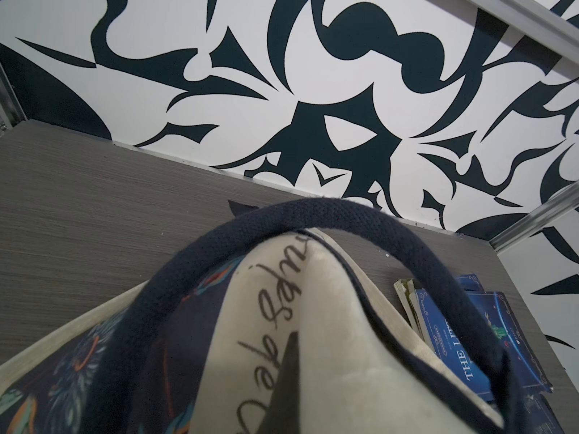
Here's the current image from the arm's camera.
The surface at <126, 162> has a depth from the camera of 0.458 m.
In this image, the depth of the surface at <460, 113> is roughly 0.451 m.
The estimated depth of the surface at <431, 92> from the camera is 0.425 m.
